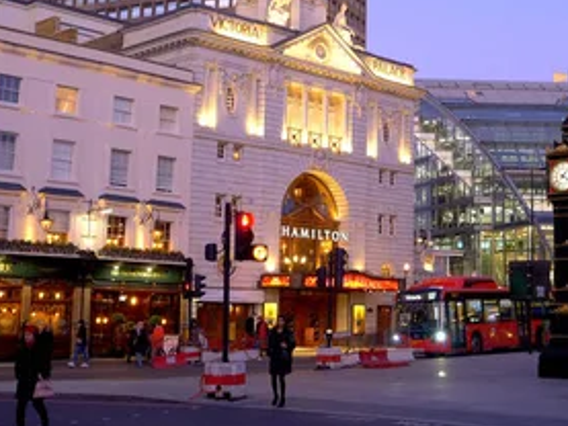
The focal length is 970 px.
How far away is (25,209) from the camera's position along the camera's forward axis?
41.0m

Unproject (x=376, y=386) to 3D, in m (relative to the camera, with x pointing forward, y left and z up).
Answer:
(25.31, -2.41, -4.50)

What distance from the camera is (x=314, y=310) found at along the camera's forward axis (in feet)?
179

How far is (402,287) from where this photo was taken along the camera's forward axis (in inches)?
2241

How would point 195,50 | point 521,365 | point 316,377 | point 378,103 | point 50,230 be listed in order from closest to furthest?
point 316,377
point 521,365
point 50,230
point 195,50
point 378,103

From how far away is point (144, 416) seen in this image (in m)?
18.2

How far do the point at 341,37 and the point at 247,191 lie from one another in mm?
11778

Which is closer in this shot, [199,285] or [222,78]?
[199,285]

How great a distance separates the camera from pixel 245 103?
168 feet

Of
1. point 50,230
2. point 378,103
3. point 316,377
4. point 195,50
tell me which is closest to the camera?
point 316,377

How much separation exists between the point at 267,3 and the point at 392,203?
14644 mm

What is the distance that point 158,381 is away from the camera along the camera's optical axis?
2761 centimetres

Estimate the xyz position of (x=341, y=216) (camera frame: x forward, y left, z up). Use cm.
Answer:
(5580, -332, -17)

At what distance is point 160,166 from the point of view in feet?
152

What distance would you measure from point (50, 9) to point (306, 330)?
77.1 feet

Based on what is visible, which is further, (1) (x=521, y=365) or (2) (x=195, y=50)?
(2) (x=195, y=50)

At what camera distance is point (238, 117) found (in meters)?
50.7

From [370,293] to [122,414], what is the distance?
127 feet

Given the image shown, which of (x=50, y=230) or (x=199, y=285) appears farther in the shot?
(x=50, y=230)

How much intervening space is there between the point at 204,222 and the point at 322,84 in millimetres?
11900

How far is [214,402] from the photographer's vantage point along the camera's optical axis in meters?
21.1

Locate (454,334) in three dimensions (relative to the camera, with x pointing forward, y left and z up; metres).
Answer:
(44.98, -7.93, -5.67)

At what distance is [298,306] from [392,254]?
24.7ft
